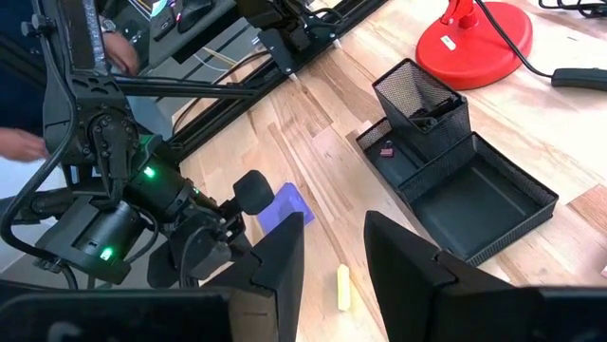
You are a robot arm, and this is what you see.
In the wrist camera image, pointing straight at the yellow eraser at (344, 302) requires the gripper to move down.
The yellow eraser at (344, 302) lies to the gripper's right.
To bring the tool in line with the organizer at (477, 200), nudge it right.
Only counting the approach direction, the yellow eraser at (344, 302) is forward of the fingertip plane by 180 mm.
Measured along the approach axis, the fingertips are short of the organizer at (477, 200) by 215 mm.
